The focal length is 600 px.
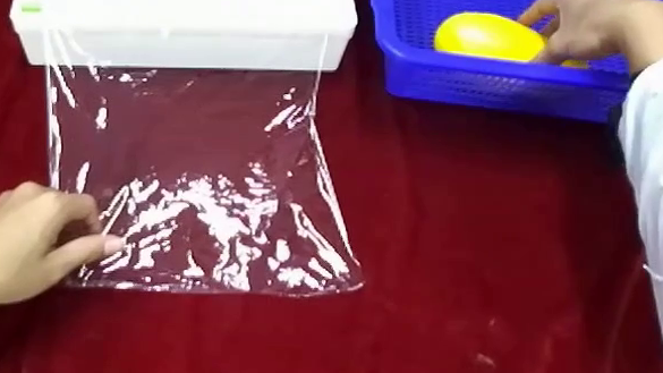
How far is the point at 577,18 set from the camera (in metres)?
0.56

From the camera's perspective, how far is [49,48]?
51.6 centimetres

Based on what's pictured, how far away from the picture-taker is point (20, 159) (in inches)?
20.73

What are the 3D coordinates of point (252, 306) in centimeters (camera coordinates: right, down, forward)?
(-6.6, 9.9, 50.9)

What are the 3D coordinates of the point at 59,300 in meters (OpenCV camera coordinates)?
(-0.223, 0.098, 0.472)

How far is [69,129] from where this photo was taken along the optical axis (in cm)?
51.5

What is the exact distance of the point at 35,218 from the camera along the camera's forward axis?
39.4 cm

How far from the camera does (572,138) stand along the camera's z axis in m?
0.67

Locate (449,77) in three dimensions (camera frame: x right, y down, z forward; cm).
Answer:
(10.7, -10.4, 59.9)

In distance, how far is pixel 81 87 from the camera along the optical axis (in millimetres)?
524

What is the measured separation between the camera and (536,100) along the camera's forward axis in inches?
24.86

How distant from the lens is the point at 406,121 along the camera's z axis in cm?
64.3
